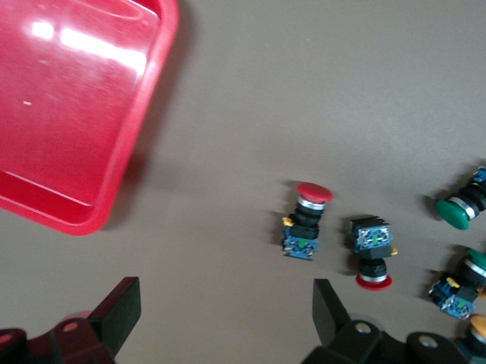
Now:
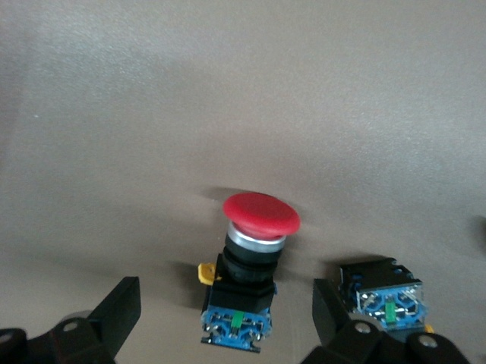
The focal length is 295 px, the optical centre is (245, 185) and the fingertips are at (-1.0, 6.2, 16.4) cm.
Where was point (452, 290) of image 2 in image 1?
[407, 231]
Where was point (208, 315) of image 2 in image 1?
[288, 241]
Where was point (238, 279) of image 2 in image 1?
[303, 223]
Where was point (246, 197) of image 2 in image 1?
[305, 185]
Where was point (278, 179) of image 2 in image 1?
[320, 176]
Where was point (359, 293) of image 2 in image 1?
[360, 230]
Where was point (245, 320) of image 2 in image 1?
[306, 244]
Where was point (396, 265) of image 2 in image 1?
[378, 219]
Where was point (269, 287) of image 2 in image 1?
[317, 228]
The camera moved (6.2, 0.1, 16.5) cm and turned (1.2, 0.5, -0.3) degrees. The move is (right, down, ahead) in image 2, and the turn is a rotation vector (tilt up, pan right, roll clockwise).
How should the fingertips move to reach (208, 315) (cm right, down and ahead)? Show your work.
Match in image 1: (288, 241)
Lens distortion: small
With the camera's turn undone = (288, 241) rotated by (-1.2, -0.5, 0.3) degrees = (285, 248)
Parallax in x = 285 - 208 = 77 px
Pixels from centre = 285 - 245 = 40 px
Depth = (focal length × move right - pixels from centre × move ahead) / parallax = (295 × 6.2 - 40 × 16.5) / 77 = (1829 - 660) / 77 = 1169 / 77 = 15.2 cm
Right of the camera = (x - centre x) × depth / focal length = (208 - 245) × 15.2 / 295 = -1.9 cm
Down from the camera = (y - centre y) × depth / focal length = (315 - 185) × 15.2 / 295 = 6.7 cm
Offset = (right, down, depth) - fingertips = (-1.9, 6.7, 15.2) - (-1.0, 6.2, 16.4) = (-0.9, 0.5, -1.2) cm
Between the fingers? yes
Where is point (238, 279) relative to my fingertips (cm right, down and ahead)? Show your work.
Match in image 1: (303, 223)
Lens distortion: small
With the camera's turn undone = (303, 223) rotated by (-1.2, -0.5, 0.3) degrees = (300, 230)
Parallax in x = 300 - 238 = 62 px
Pixels from centre = 300 - 245 = 55 px
Depth = (focal length × move right - pixels from centre × move ahead) / parallax = (295 × 6.2 - 55 × 16.5) / 62 = (1829 - 907.5) / 62 = 921.5 / 62 = 14.9 cm
Right of the camera = (x - centre x) × depth / focal length = (238 - 245) × 14.9 / 295 = -0.4 cm
Down from the camera = (y - centre y) × depth / focal length = (279 - 185) × 14.9 / 295 = 4.7 cm
Offset = (right, down, depth) - fingertips = (-0.4, 4.7, 14.9) - (-1.0, 6.2, 16.4) = (0.6, -1.5, -1.5) cm
Between the fingers? maybe
